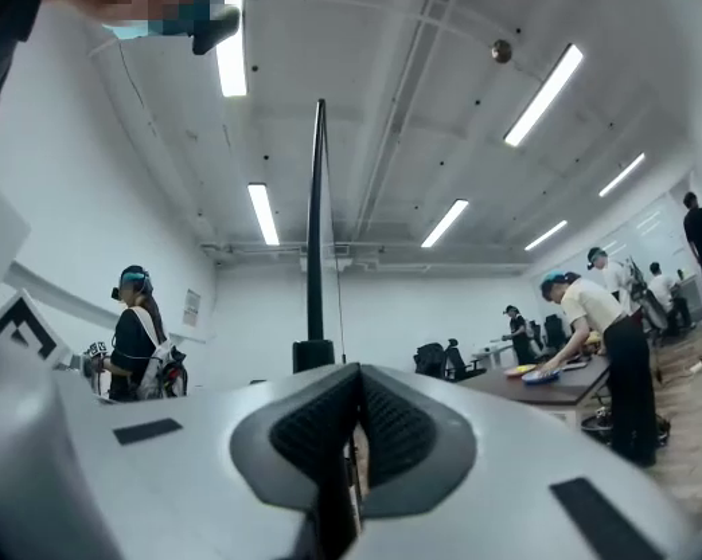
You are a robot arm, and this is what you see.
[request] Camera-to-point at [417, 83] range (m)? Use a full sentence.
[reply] The point at [417, 83] appears at a camera distance of 1.38 meters.
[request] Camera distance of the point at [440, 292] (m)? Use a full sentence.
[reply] The scene depth at the point at [440, 292] is 4.21 meters.
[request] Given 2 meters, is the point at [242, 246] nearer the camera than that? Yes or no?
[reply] No
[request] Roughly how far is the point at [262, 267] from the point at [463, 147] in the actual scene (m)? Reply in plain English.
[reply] Straight-line distance, the point at [262, 267] to the point at [463, 147]: 4.06 meters.
